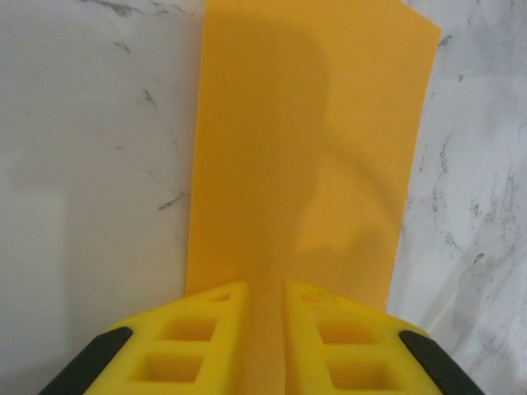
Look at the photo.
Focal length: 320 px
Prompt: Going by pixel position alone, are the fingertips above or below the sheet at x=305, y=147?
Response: below

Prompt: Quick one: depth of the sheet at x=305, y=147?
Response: 92 millimeters

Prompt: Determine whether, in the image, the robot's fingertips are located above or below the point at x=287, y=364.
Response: above

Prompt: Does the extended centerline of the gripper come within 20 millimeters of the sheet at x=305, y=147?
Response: no

